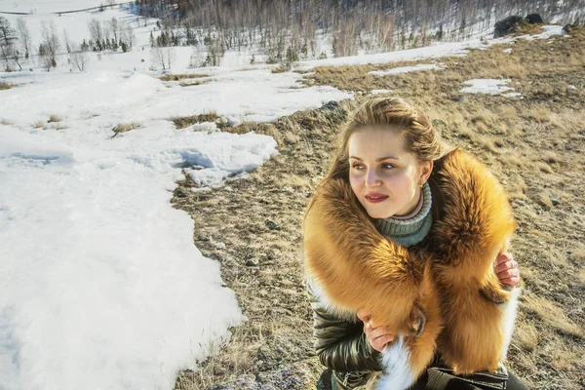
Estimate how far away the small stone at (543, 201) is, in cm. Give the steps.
Edge pixels: (536, 194), (551, 208)
Real size ≈ 27.5 cm
Size in pixels = √((551 - 536)² + (208 - 194)²) = 21 px
Focal length ≈ 330 px
Depth = focal length × real size / size in pixels = 330 × 27.5 / 21 = 432.1 cm
